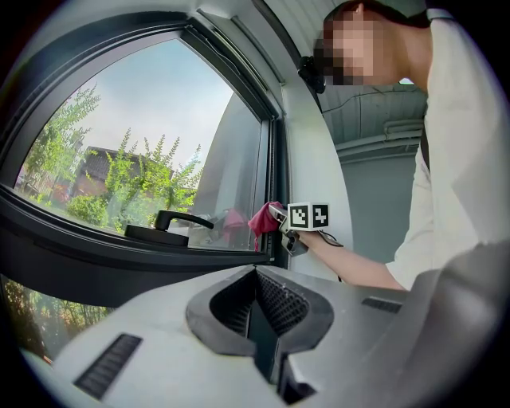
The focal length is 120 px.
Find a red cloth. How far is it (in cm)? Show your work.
Position in the image: (263, 223)
Edges: (254, 215), (271, 230)
Apparent span = √((271 − 254)² + (230 − 215)²) = 23 px
Physical span ≈ 8.2 cm
Distance = focal length × physical span ÷ apparent span = 120 × 8.2 ÷ 23 = 42.8 cm
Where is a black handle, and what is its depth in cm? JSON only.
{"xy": [163, 218], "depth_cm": 18.9}
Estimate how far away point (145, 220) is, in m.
0.221
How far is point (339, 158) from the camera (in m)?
1.650
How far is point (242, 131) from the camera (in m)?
0.551
